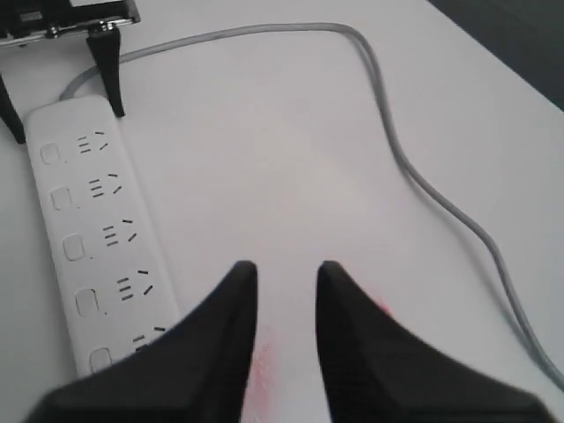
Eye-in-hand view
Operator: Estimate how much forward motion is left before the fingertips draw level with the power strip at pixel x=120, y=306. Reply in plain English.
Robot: To be level with the power strip at pixel x=120, y=306, the gripper must still advance 15.8 centimeters.
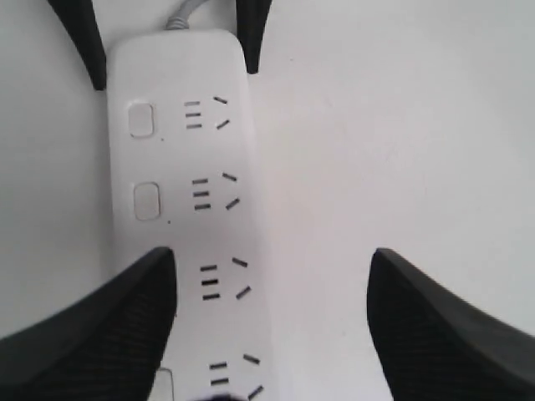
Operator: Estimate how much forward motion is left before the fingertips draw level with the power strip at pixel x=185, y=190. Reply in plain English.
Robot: To be level with the power strip at pixel x=185, y=190, the gripper must still advance 8.3 centimeters.
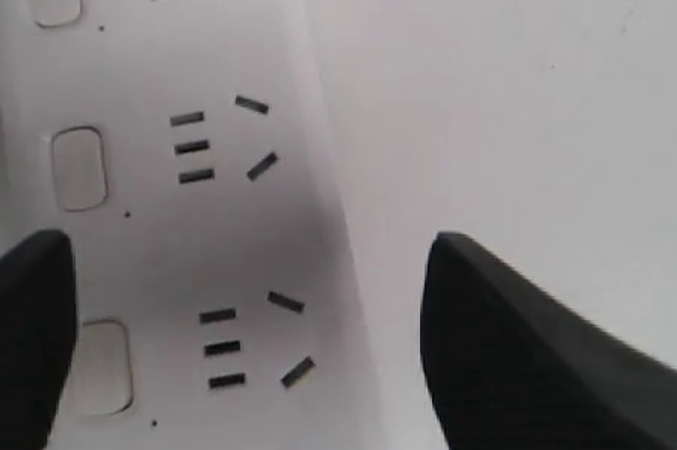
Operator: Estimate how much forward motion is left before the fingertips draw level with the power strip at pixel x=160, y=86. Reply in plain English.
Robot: To be level with the power strip at pixel x=160, y=86, the gripper must still advance 5.5 centimeters.
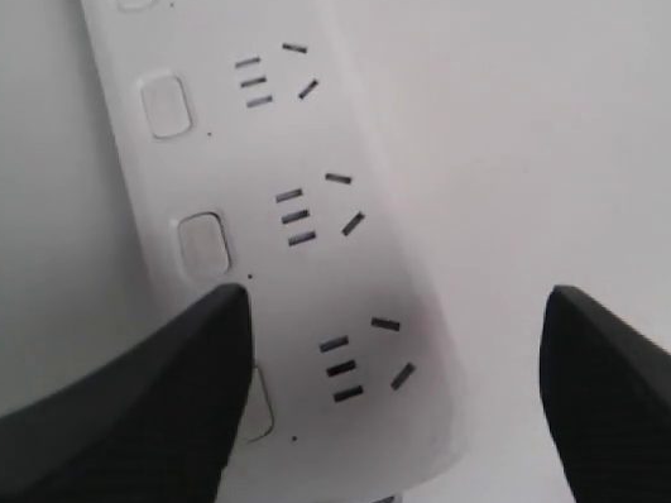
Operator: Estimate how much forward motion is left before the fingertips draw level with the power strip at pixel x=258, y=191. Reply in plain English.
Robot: To be level with the power strip at pixel x=258, y=191, the gripper must still advance 6.0 centimeters.
